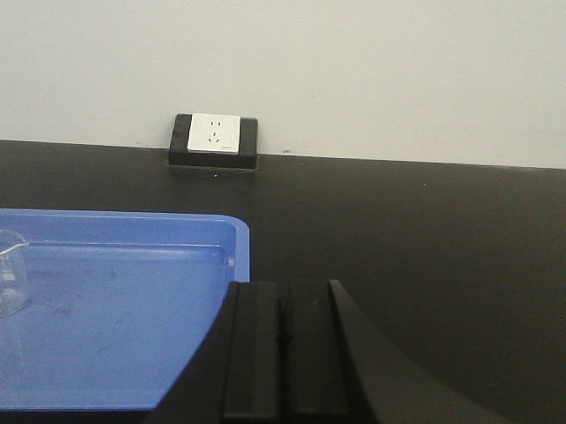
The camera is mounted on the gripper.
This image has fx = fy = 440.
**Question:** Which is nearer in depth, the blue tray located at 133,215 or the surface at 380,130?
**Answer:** blue tray located at 133,215

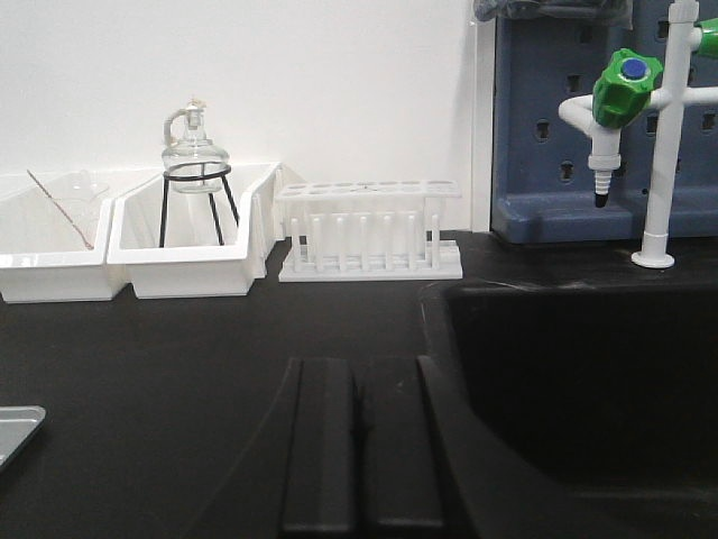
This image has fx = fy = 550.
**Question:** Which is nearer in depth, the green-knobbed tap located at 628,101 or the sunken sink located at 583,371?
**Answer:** green-knobbed tap

